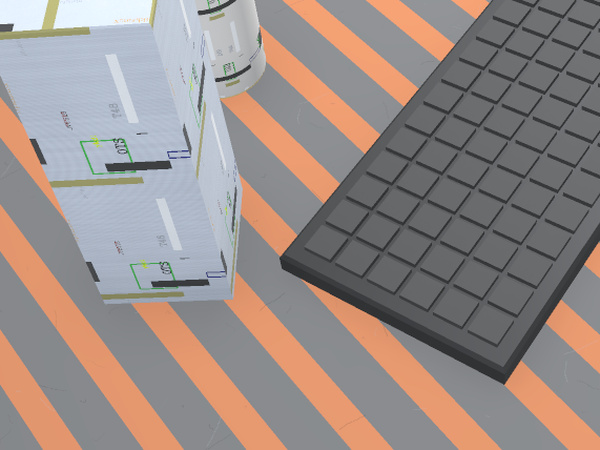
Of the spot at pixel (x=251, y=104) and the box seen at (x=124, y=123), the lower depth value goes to the box seen at (x=124, y=123).
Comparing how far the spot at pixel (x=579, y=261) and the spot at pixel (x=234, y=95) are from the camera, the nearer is the spot at pixel (x=579, y=261).
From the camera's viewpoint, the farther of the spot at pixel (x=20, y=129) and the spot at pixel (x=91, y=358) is the spot at pixel (x=20, y=129).
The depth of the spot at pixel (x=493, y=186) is 61 cm.
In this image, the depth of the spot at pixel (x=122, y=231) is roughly 56 cm.
